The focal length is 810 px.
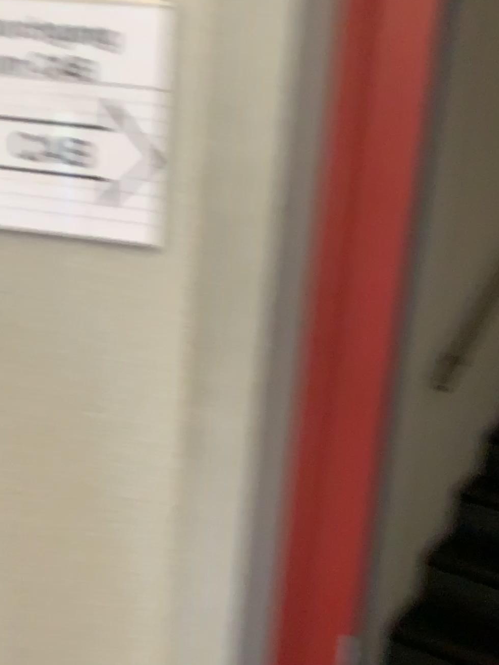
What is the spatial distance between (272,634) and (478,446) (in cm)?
238

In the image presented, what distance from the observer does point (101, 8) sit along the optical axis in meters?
0.74

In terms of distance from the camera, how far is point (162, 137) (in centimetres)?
74

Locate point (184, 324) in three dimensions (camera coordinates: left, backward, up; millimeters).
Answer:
(60, -757, 7)

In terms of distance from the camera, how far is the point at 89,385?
2.63 feet

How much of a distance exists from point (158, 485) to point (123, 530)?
0.22ft

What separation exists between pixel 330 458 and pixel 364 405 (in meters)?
0.07

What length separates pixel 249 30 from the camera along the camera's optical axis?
70cm

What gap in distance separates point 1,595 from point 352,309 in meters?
0.48

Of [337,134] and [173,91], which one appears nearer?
[173,91]

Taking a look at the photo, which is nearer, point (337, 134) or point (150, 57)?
point (150, 57)

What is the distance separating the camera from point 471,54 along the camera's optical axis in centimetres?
225

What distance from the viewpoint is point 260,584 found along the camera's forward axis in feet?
2.62

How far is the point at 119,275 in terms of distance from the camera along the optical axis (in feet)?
2.56

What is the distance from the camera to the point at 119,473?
81cm

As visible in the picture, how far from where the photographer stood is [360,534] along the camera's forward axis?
87 cm

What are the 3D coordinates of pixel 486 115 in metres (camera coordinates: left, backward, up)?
(-0.70, -2.42, 0.64)

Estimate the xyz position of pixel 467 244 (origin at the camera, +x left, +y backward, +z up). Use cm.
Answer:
(-66, -247, 27)

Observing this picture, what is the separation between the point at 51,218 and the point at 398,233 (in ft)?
1.10

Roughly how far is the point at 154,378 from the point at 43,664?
1.18 ft
